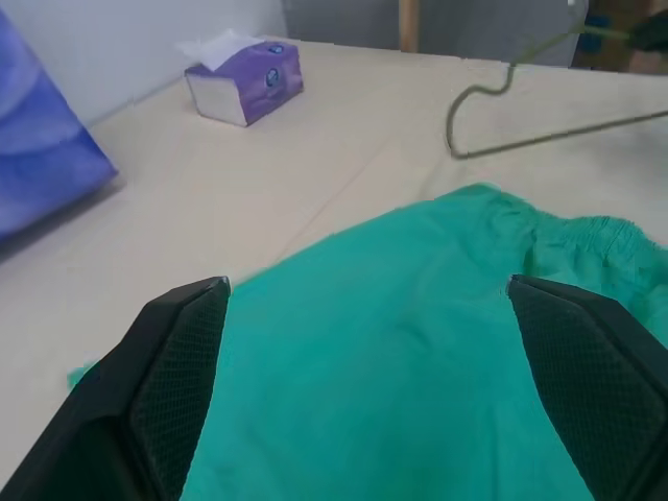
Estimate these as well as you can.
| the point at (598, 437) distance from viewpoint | 7.0cm. |
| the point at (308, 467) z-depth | 20.0cm. |
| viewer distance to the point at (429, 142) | 42.9cm. |
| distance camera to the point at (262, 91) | 51.9cm. |
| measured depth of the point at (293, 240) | 34.5cm. |
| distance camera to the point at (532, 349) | 9.2cm. |
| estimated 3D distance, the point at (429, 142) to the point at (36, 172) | 38.0cm. |
